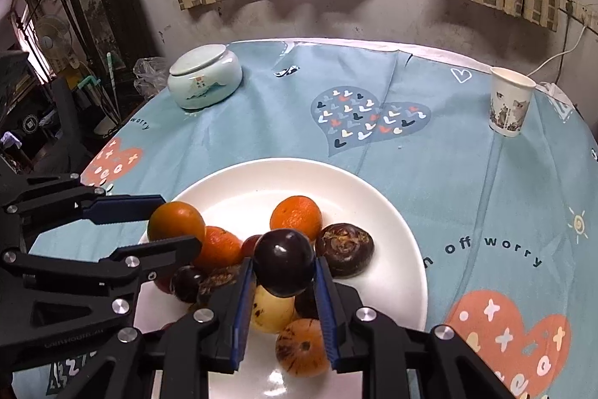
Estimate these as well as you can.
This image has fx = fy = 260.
need width of the dark plum near (283,258)
(1) 0.026 m (2) 0.041 m (3) 0.064 m
(1) 0.026 m
Which lies at a shorter distance from the camera: the dark plum near (283,258) or the tan round fruit near (300,346)?
(1) the dark plum (2) the tan round fruit
(1) the dark plum
Could you work out the distance between the tan round fruit near (300,346) and the dark plum near (283,258)?
(1) 0.135 m (2) 0.227 m (3) 0.080 m (4) 0.048 m
(3) 0.080 m
